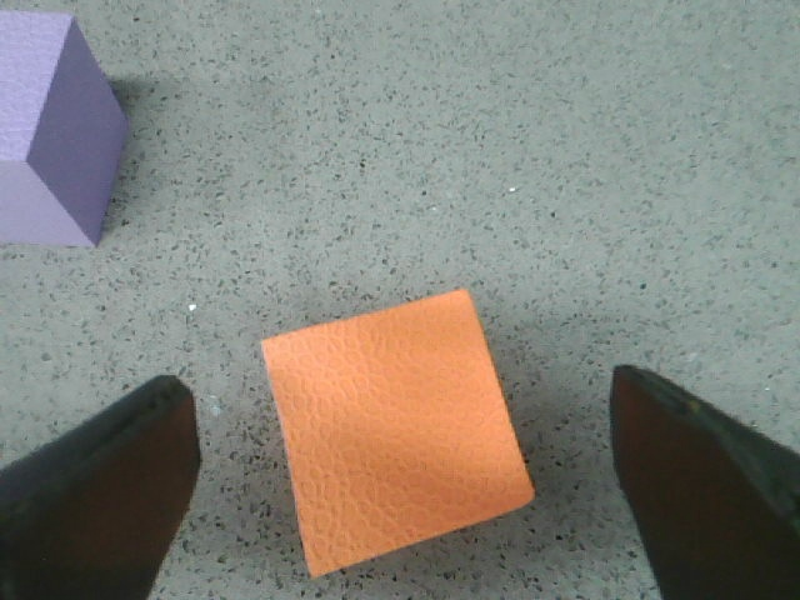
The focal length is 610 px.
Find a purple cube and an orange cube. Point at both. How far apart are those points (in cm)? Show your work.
Purple cube: at (50, 125), depth ~ 19.7 cm
Orange cube: at (394, 425), depth ~ 15.7 cm
Difference across the image ~ 14.0 cm
Depth difference = 19.7 - 15.7 = 4.0 cm
Distance = sqrt(difference across the image**2 + depth difference**2) = sqrt(14.0**2 + 4.0**2) = 14.6 cm
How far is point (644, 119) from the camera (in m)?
0.283
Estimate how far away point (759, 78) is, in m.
0.298
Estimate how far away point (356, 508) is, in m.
0.149
